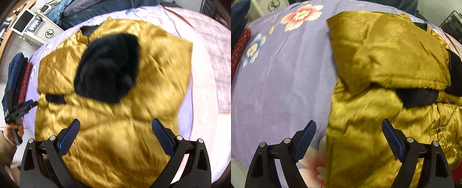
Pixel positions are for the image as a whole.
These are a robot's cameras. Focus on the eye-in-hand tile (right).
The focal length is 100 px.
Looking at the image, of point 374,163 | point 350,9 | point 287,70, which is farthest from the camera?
point 350,9

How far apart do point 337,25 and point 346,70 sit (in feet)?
0.321

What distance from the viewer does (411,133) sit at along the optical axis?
154mm

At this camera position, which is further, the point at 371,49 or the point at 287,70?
the point at 287,70

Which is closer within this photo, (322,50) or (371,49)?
(371,49)

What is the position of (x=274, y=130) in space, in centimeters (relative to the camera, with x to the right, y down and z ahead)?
(-15.6, 7.8, 16.2)

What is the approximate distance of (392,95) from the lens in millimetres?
163

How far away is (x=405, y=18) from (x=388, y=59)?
25.7 centimetres

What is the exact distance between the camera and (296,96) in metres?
0.180

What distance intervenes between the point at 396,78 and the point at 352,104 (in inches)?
3.26

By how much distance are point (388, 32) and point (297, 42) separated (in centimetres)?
21.6

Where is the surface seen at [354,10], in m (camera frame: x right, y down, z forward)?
(0.024, -0.286, 0.249)

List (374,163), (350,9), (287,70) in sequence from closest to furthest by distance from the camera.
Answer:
(374,163), (287,70), (350,9)

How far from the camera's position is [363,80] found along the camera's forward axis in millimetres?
142

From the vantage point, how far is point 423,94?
148mm

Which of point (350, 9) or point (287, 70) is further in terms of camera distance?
point (350, 9)

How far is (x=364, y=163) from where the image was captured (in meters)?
0.135

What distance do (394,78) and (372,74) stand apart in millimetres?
36

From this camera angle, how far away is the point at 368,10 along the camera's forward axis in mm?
253

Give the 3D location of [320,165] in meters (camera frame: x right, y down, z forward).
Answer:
(-0.053, 0.139, 0.152)

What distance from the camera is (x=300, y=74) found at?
19.0 centimetres

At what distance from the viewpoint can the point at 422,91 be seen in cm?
14.7

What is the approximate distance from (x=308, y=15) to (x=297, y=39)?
0.401 feet
